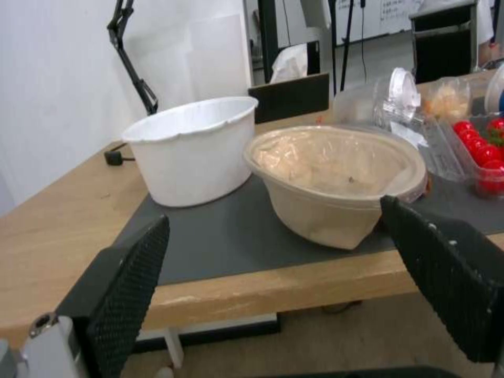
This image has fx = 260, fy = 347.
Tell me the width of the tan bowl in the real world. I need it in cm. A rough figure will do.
~14 cm
